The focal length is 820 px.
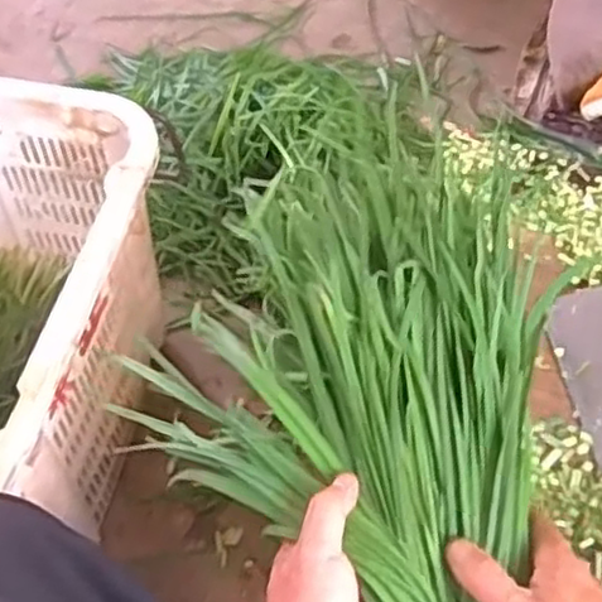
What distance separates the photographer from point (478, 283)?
21.99 inches

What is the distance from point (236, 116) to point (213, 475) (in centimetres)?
67.7

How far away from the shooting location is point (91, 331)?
2.552ft

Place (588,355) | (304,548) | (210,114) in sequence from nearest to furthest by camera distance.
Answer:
(304,548) → (588,355) → (210,114)

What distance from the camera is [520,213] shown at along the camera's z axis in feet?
2.74

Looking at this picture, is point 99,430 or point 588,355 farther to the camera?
point 99,430

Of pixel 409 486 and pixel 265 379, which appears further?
pixel 265 379

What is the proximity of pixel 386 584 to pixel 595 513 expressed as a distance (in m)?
0.25

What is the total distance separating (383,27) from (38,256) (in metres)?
0.78

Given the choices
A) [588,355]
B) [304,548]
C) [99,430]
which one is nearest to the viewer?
[304,548]

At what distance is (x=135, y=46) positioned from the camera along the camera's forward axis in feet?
4.76

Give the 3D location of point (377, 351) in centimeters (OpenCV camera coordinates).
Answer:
(5.1, 3.3, 54.2)

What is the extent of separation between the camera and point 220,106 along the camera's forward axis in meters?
1.15

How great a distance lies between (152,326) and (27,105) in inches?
11.96

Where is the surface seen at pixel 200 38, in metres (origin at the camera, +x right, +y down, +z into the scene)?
(-0.180, -0.471, 1.466)

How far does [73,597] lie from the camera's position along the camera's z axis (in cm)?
48.5

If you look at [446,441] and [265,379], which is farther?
[265,379]

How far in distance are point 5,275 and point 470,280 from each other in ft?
2.17

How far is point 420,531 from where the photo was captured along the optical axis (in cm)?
51.8

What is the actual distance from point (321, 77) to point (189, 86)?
0.19 m

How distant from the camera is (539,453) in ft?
2.25

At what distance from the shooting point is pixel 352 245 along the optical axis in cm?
57.2

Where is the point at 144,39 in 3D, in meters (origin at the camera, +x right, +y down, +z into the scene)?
(-0.277, -0.466, 1.462)
